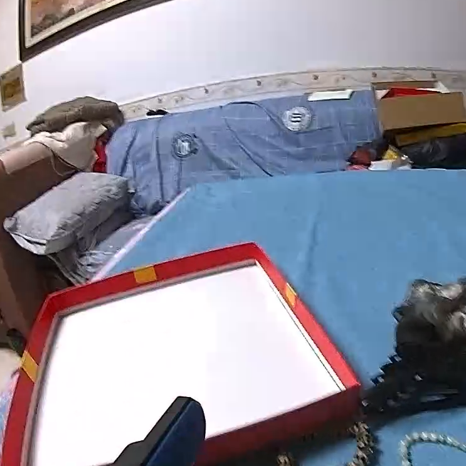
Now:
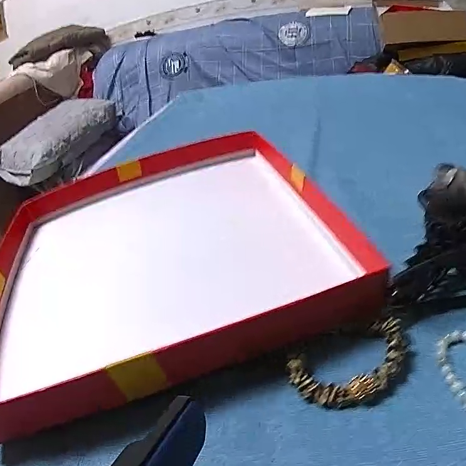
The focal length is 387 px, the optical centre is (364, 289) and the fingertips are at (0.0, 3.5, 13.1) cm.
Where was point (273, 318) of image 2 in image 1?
[266, 425]
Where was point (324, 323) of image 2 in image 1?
[307, 427]
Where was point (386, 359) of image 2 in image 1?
[356, 456]
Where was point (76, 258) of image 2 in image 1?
[100, 352]
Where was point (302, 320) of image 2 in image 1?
[289, 425]
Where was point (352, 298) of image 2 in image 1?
[330, 408]
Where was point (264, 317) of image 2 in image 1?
[259, 425]
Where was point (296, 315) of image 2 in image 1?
[285, 422]
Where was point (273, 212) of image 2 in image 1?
[267, 322]
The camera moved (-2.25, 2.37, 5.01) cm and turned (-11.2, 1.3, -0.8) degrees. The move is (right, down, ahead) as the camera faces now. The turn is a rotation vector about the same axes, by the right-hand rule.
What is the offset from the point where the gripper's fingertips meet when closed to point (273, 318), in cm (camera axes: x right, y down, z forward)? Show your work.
Match in image 1: (266, 425)
Lens distortion: too large to triangulate
Estimated depth ≈ 17.6 cm
Right of the camera = (x - centre x) * depth / focal length = (273 - 364) * 17.6 / 387 = -4.1 cm
Down from the camera = (y - centre y) * depth / focal length = (318 - 289) * 17.6 / 387 = 1.3 cm
Offset = (right, down, depth) - fingertips = (-4.1, 1.3, 17.6) - (0.0, 3.5, 13.1) = (-4.1, -2.2, 4.5) cm
Would closing now pinch that exact spot? no
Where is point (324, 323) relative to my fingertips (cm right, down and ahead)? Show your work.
Match in image 1: (307, 427)
Lens distortion: too large to triangulate
Estimated depth ≈ 19.8 cm
Right of the camera = (x - centre x) * depth / focal length = (324 - 364) * 19.8 / 387 = -2.0 cm
Down from the camera = (y - centre y) * depth / focal length = (323 - 289) * 19.8 / 387 = 1.7 cm
Offset = (right, down, depth) - fingertips = (-2.0, 1.7, 19.8) - (0.0, 3.5, 13.1) = (-2.0, -1.8, 6.7) cm
Would closing now pinch that exact spot? no
